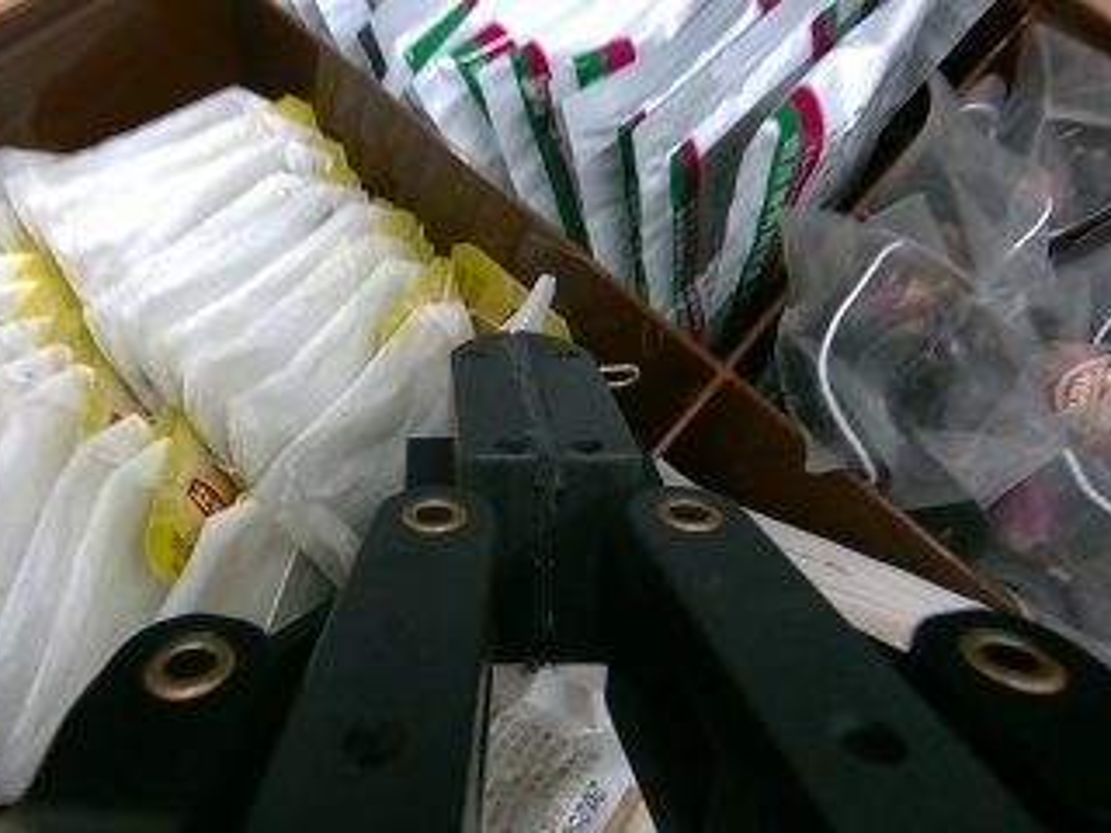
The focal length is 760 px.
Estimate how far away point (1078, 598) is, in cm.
11.4
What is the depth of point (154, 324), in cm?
13.1
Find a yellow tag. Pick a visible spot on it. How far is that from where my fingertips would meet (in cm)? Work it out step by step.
Where the fingertips would meet: pixel (495, 384), depth ≈ 10.8 cm
Yellow tag: pixel (192, 494), depth ≈ 12.8 cm
Forward = object depth - fingertip depth = 12.8 - 10.8 = 2.0 cm
Right of the fingertips ≈ -5.1 cm
Down from the fingertips ≈ 1.8 cm
Distance = √(forward² + right² + down²) = √(2.0² + (-5.1)² + 1.8²) = 5.8 cm
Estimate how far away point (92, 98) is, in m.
0.145
